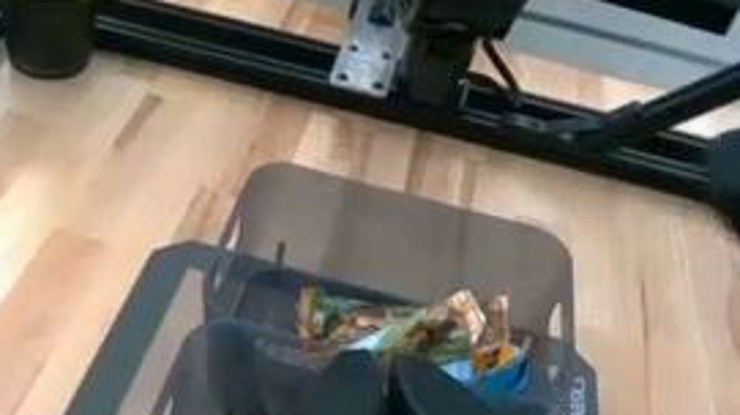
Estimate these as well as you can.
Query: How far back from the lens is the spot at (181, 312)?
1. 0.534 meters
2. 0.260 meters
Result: 1
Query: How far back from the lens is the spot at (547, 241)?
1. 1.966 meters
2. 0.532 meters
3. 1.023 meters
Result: 2
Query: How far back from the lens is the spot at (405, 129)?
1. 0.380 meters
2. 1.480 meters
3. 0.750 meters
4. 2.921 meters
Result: 3
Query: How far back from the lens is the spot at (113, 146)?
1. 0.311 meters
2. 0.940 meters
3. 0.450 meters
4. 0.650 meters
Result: 4
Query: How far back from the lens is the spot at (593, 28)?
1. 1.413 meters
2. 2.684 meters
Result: 2
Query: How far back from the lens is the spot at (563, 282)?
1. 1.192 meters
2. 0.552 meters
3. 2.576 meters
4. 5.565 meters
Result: 2
